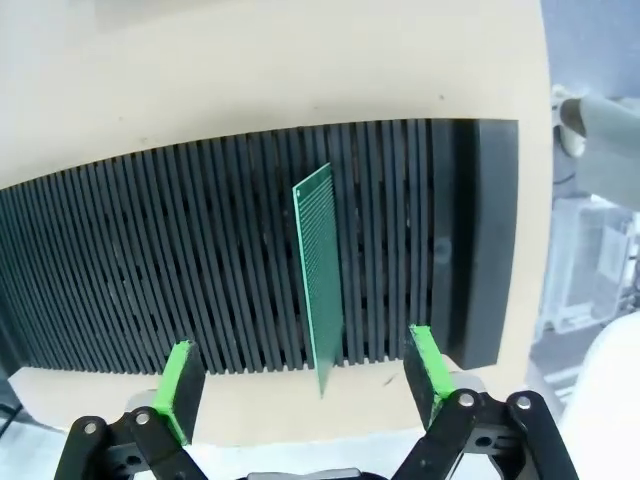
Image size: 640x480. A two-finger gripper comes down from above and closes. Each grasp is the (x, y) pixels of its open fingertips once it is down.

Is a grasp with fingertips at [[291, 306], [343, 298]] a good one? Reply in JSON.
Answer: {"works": true}

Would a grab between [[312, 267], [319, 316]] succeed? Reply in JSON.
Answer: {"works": false, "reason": "too_narrow"}

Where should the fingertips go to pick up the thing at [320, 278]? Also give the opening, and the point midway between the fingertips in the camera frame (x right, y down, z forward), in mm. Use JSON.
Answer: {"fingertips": [[289, 295], [344, 290]], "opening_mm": 31, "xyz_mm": [-2, 24, 200]}

